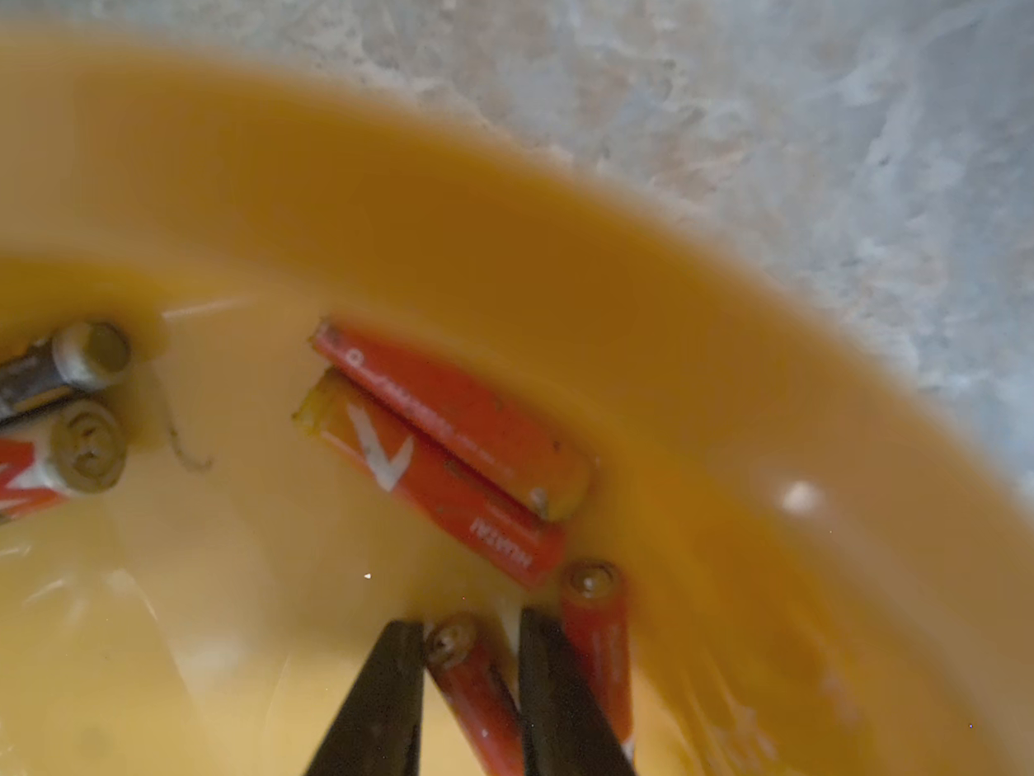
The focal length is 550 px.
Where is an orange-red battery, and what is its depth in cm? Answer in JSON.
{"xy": [339, 414], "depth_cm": 8.1}
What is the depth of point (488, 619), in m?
0.09
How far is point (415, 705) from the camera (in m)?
0.08
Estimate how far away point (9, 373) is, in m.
0.08
